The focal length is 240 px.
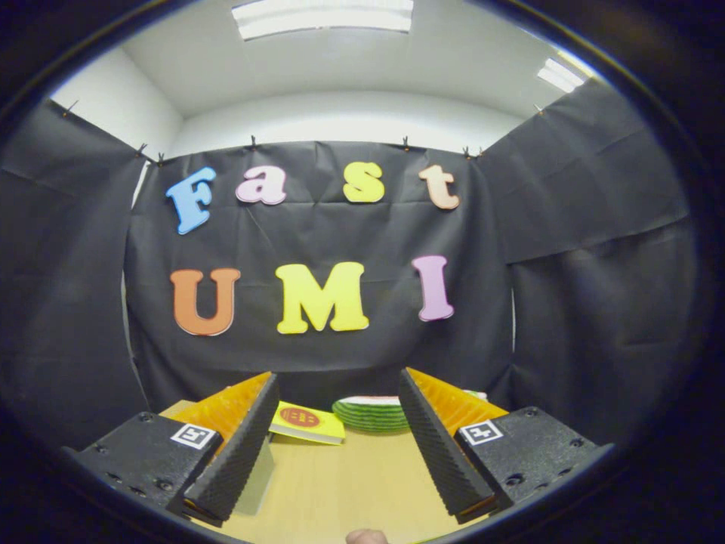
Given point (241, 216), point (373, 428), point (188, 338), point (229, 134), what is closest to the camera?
point (373, 428)

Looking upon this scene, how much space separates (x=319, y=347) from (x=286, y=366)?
0.519ft

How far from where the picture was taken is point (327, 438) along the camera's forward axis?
0.519 m

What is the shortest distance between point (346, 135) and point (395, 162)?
39.2cm

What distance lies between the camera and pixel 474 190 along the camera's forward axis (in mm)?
1171

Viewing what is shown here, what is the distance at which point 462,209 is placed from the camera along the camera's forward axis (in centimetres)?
111.9

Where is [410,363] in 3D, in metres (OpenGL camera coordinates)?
(0.201, -0.418, -0.901)

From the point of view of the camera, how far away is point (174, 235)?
2.927ft

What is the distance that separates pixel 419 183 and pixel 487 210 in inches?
16.03

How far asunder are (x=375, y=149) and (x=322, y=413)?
4.677ft

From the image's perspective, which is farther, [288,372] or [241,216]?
[241,216]

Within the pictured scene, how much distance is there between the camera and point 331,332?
89.8cm

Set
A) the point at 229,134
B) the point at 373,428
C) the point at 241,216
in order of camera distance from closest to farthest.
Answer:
the point at 373,428
the point at 241,216
the point at 229,134

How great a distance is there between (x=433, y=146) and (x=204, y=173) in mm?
1365

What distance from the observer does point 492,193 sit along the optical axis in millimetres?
1180

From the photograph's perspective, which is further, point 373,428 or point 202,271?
point 202,271

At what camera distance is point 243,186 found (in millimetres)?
1008

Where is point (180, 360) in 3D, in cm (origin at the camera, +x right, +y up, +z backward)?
(-77.0, -44.3, -75.6)

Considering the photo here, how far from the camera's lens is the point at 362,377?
860 millimetres

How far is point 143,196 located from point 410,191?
4.809ft

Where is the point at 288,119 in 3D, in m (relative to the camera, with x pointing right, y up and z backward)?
(-0.455, 1.185, -1.269)

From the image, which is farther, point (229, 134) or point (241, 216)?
point (229, 134)

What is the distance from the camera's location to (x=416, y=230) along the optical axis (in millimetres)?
1059
